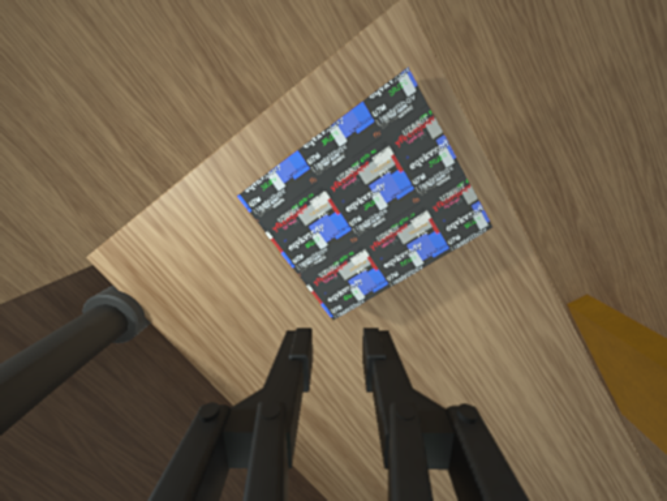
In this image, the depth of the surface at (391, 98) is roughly 0.30 metres.
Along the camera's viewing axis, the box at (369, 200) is 0.33 metres out.
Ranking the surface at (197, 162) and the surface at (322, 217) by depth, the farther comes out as the surface at (197, 162).
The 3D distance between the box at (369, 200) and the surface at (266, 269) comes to 0.20 metres.
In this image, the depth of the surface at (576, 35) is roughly 0.90 metres.
